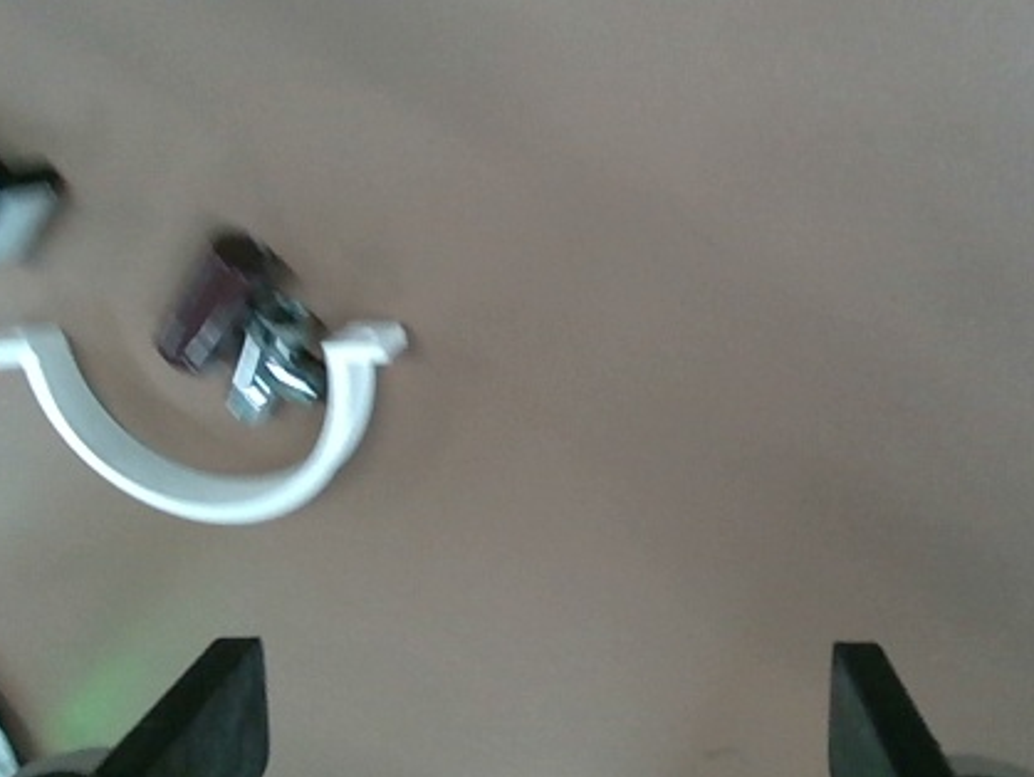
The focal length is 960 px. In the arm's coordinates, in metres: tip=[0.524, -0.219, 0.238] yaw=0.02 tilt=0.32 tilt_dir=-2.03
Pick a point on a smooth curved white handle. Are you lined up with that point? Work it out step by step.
Smooth curved white handle: at (174, 488)
Spot straight below the gripper: (672, 271)
Error right in the image ≈ -0.234 m
Error up in the image ≈ -0.111 m
Image right, in the arm's axes = (cos(yaw), sin(yaw)) = (cos(0.02), sin(0.02)) = (1.000, 0.020)
Image up, in the arm's axes = (-sin(yaw), cos(yaw)) = (-0.020, 1.000)
Move = error right × image right + error up × image up = -0.234 × (1.000, 0.020) + (-0.111) × (-0.020, 1.000) = (-0.232, -0.116) m
New position = tip + move = (0.524, -0.219) + (-0.232, -0.116) = (0.292, -0.335) m
Distance to move = √((-0.232)² + (-0.116)²) = 0.259 m
Lined up (within 0.02 m)? 0.259 ≥ 0.02, so no
